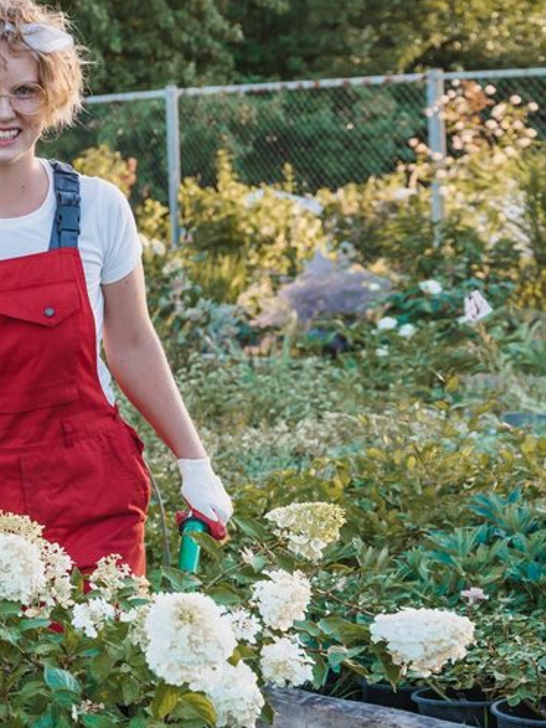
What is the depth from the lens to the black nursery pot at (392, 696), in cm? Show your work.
Edges: (361, 695), (415, 704)
Actual size parallel to the image plane ≈ 12.7 cm
Size in the image = √((415 - 361)² + (704 - 695)²) = 55 px
Focal length ≈ 1510 px
Depth = focal length × actual size / size in the image = 1510 × 12.7 / 55 = 348.7 cm
